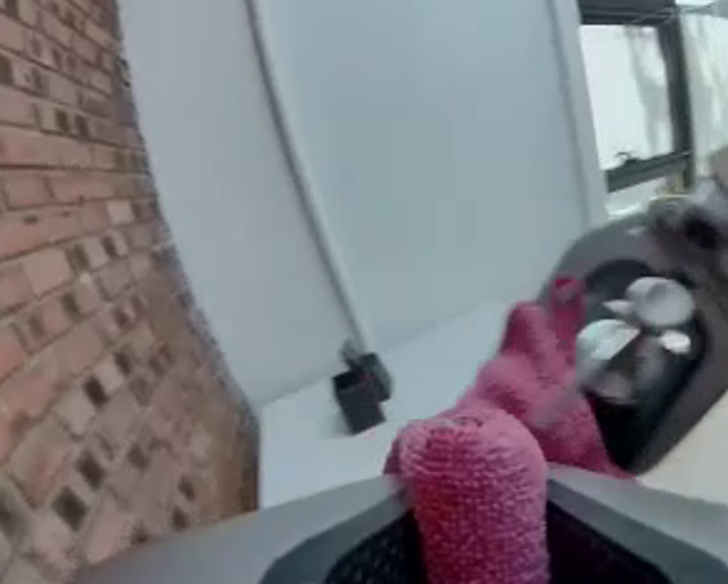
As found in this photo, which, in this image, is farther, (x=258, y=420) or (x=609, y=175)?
(x=609, y=175)

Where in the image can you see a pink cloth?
(479,535)

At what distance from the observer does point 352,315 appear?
118.9cm

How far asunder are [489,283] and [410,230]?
33.1 cm

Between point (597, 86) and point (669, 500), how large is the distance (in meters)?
1.939

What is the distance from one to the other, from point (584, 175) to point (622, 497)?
137.4 centimetres

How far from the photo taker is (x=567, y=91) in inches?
41.80

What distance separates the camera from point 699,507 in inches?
2.10

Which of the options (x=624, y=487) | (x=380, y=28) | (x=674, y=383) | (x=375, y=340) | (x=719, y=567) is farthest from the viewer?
(x=375, y=340)

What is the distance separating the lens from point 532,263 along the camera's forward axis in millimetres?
1227

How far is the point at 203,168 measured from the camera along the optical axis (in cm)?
105.1

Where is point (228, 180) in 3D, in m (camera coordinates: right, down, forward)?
(-0.380, -0.293, 1.068)

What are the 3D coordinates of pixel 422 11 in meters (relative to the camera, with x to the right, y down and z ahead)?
(0.110, -0.827, 0.972)

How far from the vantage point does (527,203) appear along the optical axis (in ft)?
3.828

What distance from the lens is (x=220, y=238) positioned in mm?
1103

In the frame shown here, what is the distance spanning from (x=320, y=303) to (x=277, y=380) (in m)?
0.277

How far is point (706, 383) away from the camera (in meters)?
0.125

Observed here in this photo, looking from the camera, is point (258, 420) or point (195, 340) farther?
point (258, 420)
